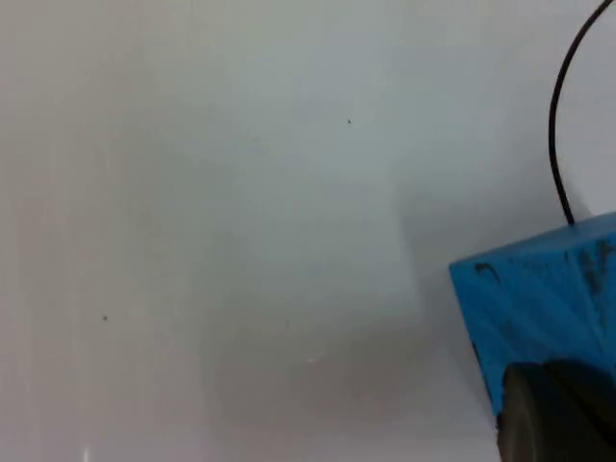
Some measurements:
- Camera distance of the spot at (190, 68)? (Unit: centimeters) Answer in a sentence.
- From the viewpoint of this photo, the spot at (190, 68) is 15.6 centimeters away.
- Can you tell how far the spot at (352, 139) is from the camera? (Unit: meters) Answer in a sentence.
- The depth of the spot at (352, 139) is 0.166 meters.
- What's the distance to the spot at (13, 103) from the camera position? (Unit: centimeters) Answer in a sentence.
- Measured from the camera, the spot at (13, 103) is 14.2 centimeters away.
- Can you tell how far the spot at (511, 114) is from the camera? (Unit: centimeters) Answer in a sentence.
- From where the picture was taken, the spot at (511, 114) is about 18.4 centimeters away.
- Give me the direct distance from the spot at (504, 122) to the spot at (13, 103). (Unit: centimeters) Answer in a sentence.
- The distance separating the spot at (504, 122) and the spot at (13, 103) is roughly 13.7 centimeters.
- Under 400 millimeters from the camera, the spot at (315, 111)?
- Yes.
